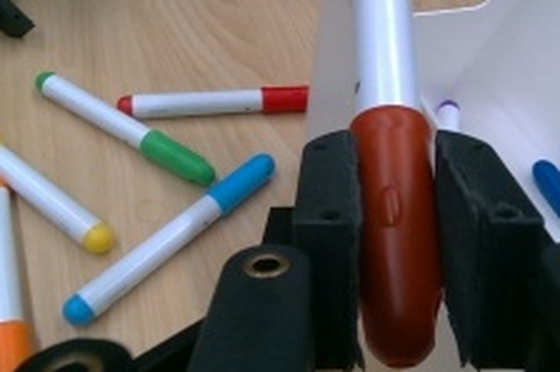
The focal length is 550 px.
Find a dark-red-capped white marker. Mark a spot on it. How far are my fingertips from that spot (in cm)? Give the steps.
Where the fingertips would meet: at (391, 169), depth ≈ 11.2 cm
Dark-red-capped white marker: at (386, 73), depth ≈ 12.4 cm
Forward = object depth - fingertip depth = 12.4 - 11.2 = 1.2 cm
Right of the fingertips ≈ 0.0 cm
Down from the fingertips ≈ -2.1 cm
Distance = √(forward² + right² + down²) = √(1.2² + 0.0² + (-2.1)²) = 2.4 cm
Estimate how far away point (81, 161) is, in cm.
31.5
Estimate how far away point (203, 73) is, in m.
0.382
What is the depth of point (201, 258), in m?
0.288
